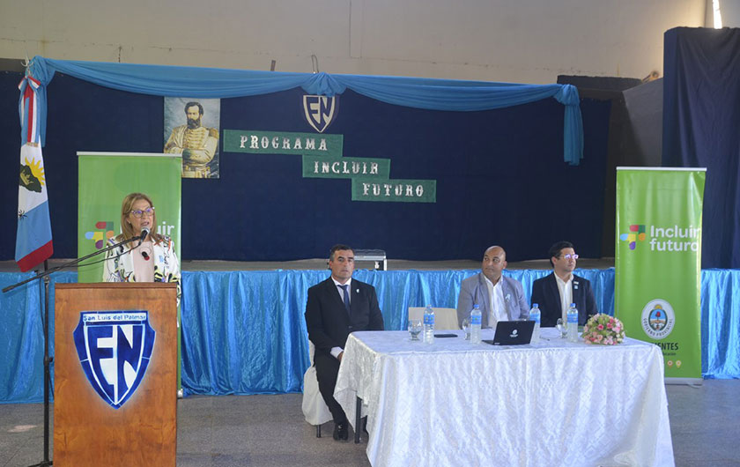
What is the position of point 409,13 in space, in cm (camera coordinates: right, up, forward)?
(48, 270, 838)

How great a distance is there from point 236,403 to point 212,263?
2852mm

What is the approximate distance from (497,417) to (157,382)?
1633 mm

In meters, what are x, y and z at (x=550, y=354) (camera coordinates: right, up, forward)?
(0.91, -0.61, 3.43)

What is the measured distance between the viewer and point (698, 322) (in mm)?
5508

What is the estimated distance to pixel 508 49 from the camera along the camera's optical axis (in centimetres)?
866

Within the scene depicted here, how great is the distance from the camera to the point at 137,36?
25.2 feet

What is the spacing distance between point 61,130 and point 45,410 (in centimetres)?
472

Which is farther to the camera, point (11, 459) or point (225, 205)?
point (225, 205)

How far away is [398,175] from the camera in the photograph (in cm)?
789

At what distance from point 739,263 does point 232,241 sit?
204 inches

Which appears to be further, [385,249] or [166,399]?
[385,249]

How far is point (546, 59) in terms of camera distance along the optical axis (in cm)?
874

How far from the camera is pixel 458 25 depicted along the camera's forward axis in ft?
27.9

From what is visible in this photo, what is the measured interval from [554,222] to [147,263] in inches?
231

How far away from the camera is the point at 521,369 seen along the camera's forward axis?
338cm

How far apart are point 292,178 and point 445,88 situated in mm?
1942

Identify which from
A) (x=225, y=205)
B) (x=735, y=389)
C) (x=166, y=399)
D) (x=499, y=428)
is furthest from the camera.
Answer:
(x=225, y=205)

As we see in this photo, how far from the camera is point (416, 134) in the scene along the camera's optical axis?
7.91 metres

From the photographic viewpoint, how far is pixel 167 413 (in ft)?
9.01

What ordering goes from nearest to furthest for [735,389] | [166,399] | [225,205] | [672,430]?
[166,399] → [672,430] → [735,389] → [225,205]

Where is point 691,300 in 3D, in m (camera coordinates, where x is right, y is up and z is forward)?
(2.59, -0.54, 5.50)

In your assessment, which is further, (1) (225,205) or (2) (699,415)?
(1) (225,205)
